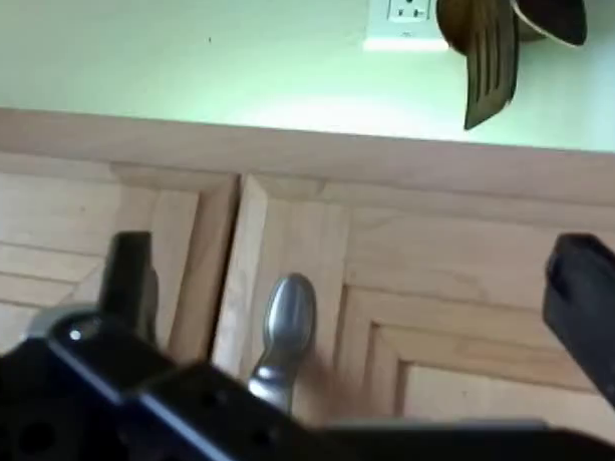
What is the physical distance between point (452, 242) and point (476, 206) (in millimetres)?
16

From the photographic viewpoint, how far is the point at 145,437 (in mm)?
93

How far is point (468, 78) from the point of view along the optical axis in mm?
622

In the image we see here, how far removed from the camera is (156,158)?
0.890 feet

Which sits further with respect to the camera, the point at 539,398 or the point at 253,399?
the point at 539,398

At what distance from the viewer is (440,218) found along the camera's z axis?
0.24 metres

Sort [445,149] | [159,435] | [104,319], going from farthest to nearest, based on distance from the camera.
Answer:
1. [445,149]
2. [104,319]
3. [159,435]

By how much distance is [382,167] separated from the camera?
266 mm

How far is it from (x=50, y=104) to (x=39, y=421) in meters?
0.60

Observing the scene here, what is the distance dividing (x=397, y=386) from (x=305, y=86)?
0.44 metres

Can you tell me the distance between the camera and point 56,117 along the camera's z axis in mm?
289

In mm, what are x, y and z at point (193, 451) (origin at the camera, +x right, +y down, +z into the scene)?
(-13, 26, 85)

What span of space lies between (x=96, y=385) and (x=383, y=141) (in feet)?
0.61

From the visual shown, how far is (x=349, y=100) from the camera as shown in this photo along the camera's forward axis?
0.63 meters

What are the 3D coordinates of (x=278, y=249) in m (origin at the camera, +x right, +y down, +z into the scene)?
(-0.010, 0.006, 0.239)

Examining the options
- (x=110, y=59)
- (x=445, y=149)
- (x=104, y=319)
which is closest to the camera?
(x=104, y=319)

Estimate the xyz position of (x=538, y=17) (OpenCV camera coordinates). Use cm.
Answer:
(14.5, -13.6, 48.6)

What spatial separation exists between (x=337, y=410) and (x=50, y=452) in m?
0.12

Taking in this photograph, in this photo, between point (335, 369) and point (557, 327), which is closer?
point (557, 327)

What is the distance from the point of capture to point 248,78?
0.64 metres

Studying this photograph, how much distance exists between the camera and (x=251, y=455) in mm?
83

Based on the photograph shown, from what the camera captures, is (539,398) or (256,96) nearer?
(539,398)
